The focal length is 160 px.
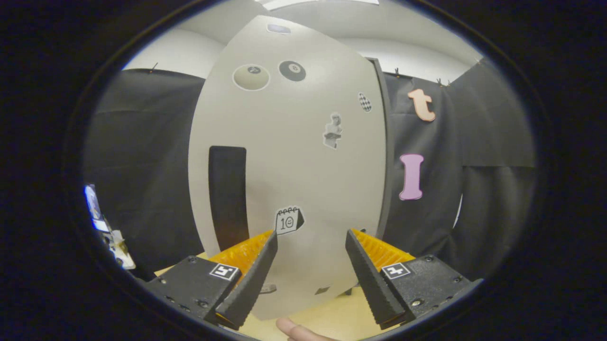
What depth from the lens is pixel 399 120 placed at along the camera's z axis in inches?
30.82

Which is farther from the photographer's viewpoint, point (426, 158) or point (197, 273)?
point (426, 158)

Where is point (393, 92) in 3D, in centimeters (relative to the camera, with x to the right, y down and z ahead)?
(56.8, -63.9, 76.4)

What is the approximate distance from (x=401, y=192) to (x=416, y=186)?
10.7cm

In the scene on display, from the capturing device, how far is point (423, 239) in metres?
0.776

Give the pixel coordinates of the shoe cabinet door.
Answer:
(293, 156)

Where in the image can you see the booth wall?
(142, 166)

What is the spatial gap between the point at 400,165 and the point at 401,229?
0.489m

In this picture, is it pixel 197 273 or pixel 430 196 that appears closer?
pixel 197 273

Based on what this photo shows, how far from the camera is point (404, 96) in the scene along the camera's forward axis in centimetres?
74.4

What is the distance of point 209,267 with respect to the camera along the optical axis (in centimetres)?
6.6

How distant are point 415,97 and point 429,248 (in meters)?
1.234

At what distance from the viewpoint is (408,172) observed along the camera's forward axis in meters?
0.789

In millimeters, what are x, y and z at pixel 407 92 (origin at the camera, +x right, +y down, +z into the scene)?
(669, -649, 730)

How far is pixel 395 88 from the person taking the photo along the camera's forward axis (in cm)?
75.5

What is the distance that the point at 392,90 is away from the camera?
76.4 centimetres

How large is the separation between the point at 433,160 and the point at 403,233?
0.579 m

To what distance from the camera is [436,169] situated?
0.730 m
